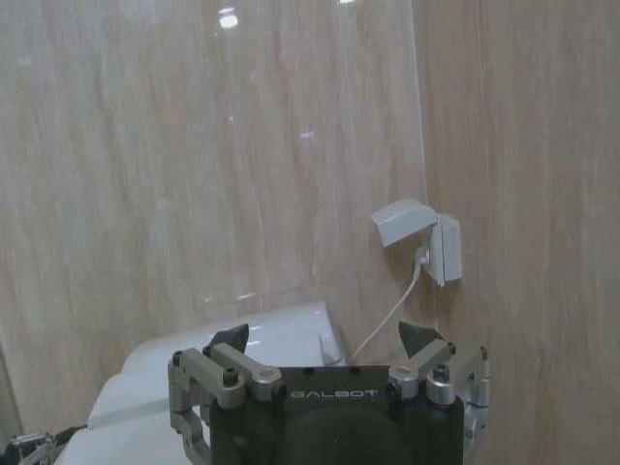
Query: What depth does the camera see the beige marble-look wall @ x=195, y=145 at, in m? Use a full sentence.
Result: Seen from the camera, the beige marble-look wall @ x=195, y=145 lies at a depth of 0.665 m.
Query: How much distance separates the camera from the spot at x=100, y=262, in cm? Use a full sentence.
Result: The spot at x=100, y=262 sits 68.4 cm from the camera.
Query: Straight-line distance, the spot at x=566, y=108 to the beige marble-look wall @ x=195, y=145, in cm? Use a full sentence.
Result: The distance from the spot at x=566, y=108 to the beige marble-look wall @ x=195, y=145 is 62.2 cm.
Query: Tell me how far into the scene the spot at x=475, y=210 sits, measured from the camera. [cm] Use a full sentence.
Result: The z-distance from the camera to the spot at x=475, y=210 is 53.2 cm.
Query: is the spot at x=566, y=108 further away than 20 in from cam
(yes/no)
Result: No
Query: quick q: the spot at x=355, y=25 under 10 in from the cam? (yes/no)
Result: No
